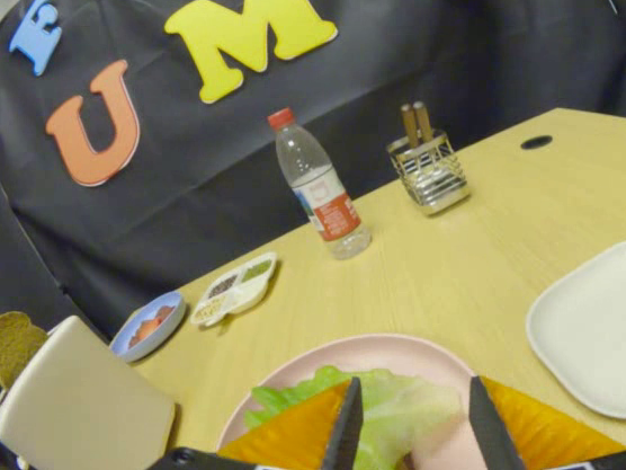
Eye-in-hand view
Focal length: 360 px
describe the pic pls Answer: A gripper is over a pink plate of lettuce on a light wood table, with a plastic bottle, a metal wire basket, small dishes and a dark backdrop with letters behind.
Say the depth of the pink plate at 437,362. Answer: about 0.208 m
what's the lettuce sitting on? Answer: a pink plate
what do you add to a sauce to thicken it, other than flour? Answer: cornstarch slurry
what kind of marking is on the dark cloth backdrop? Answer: big colorful letters
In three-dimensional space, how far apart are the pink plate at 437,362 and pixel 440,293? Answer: about 0.114 m
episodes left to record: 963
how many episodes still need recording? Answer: There are 963 episodes left to record.
